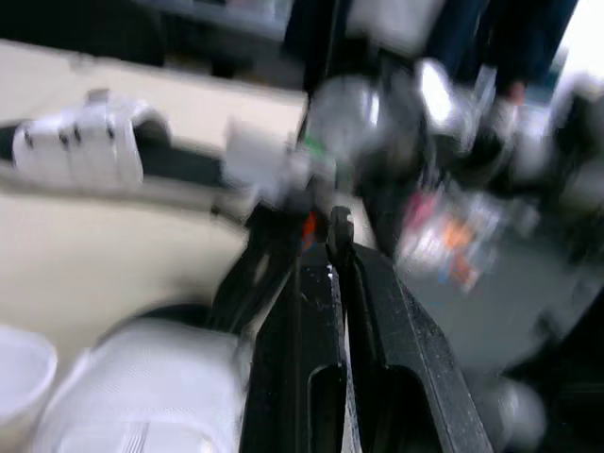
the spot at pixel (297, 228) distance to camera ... 20 centimetres
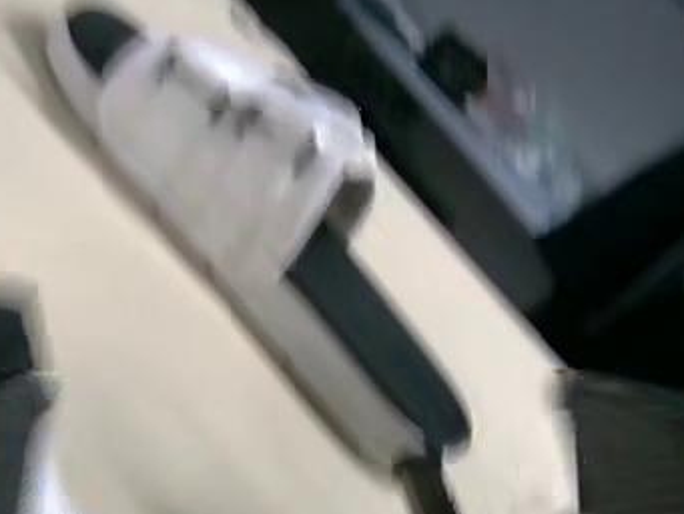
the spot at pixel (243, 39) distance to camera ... 61 centimetres
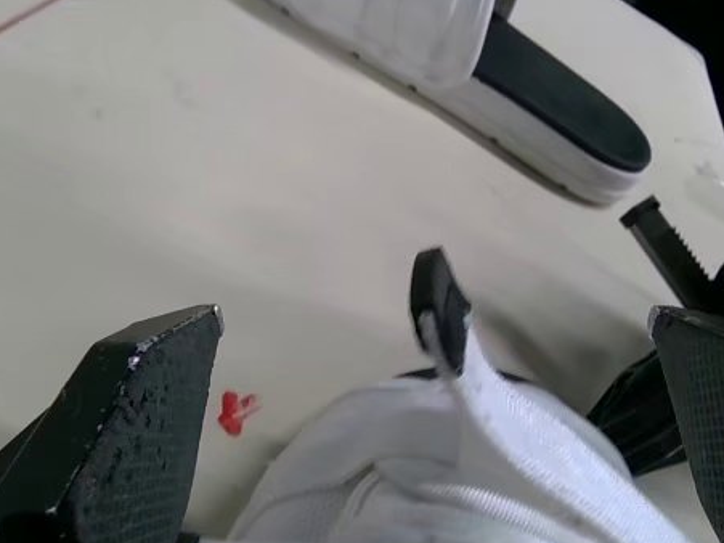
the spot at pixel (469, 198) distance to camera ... 30 centimetres
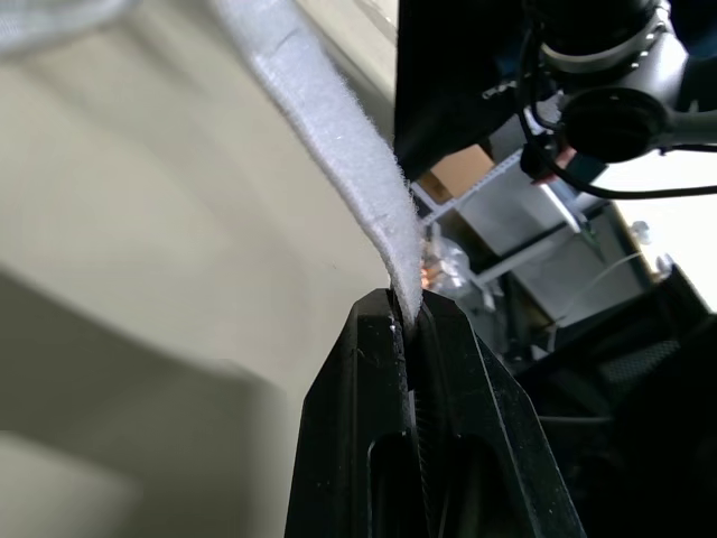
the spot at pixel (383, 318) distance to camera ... 8 centimetres
